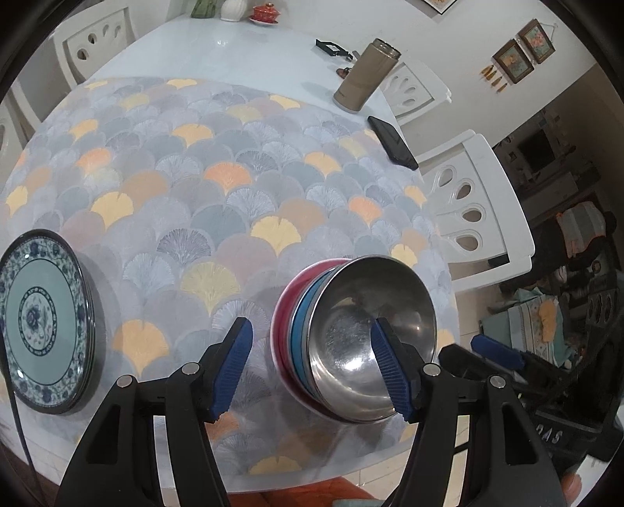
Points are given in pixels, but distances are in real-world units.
point column 316, row 204 to point column 460, row 169 straight line - 0.40 meters.
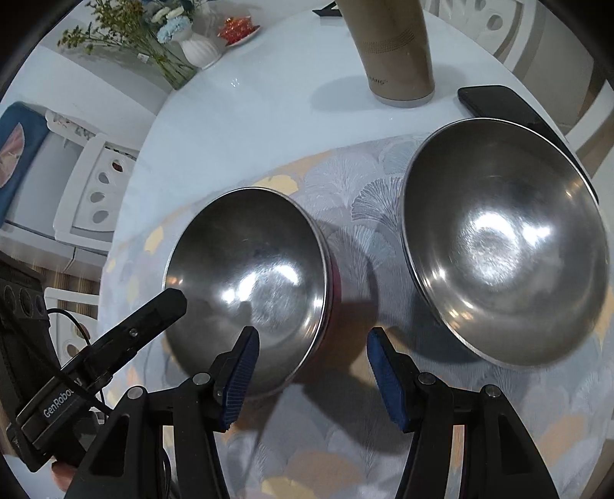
point column 203, row 327 to point column 221, row 86 straight line - 0.47 meters.
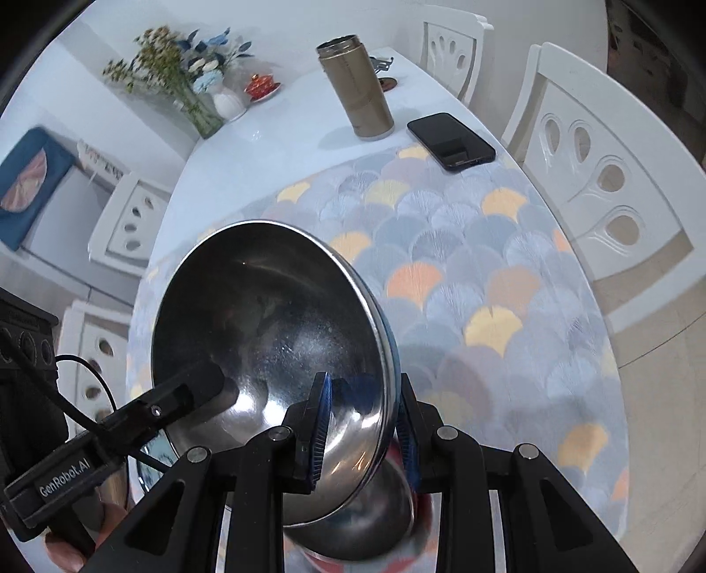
point column 420, row 259 to point column 274, row 299 straight line - 0.18 meters.
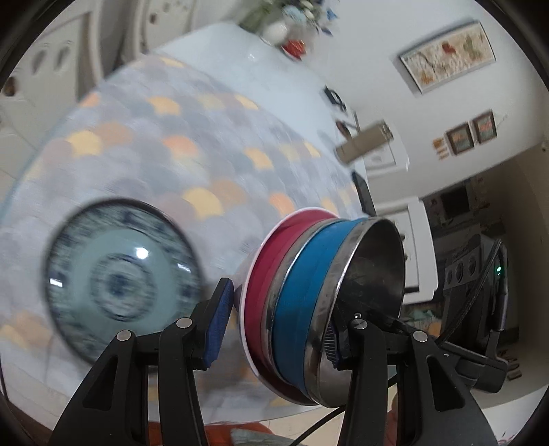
point column 308, row 145 to point column 409, row 84 straight line - 0.89 meters.
